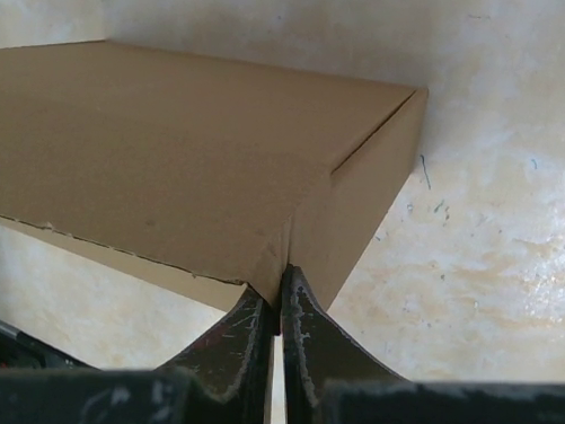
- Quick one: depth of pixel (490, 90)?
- Around 29.2 cm
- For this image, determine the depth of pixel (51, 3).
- Around 40.5 cm
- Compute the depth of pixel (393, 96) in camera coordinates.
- Around 27.7 cm
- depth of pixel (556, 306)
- Around 32.1 cm
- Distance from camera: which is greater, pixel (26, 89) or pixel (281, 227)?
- Pixel (26, 89)
